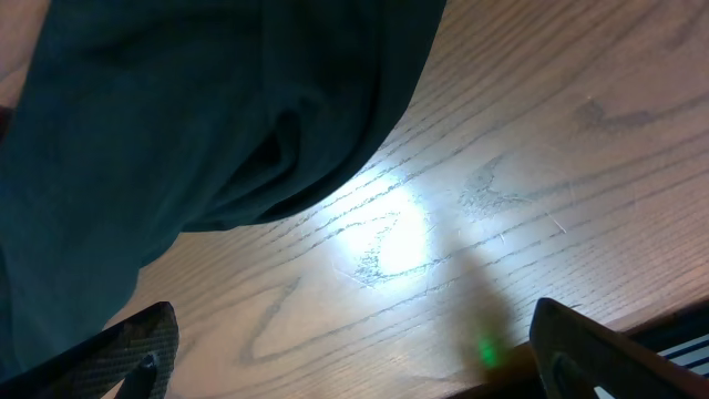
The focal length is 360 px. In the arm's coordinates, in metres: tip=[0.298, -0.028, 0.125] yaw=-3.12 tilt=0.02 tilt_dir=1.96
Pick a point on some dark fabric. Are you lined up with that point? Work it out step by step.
Dark fabric: pixel (211, 106)
Going straight down, the gripper lands at: (351, 158)
Gap right in the picture ≈ -0.079 m
Gap up in the picture ≈ 0.031 m
Picture right, in the arm's axes = (cos(yaw), sin(yaw)) = (cos(-3.12), sin(-3.12)) = (-1.000, -0.022)
Picture up, in the arm's axes = (-sin(yaw), cos(yaw)) = (0.022, -1.000)
Move = gap right · picture right + gap up · picture up = -0.079 · (-1.000, -0.022) + 0.031 · (0.022, -1.000) = (0.080, -0.029) m
Target = tip + move = (0.298, -0.028) + (0.080, -0.029) = (0.378, -0.057) m
Length of the move = √(0.080² + (-0.029)²) = 0.085 m
Lined up (within 0.02 m)? 0.085 ≥ 0.02, so no
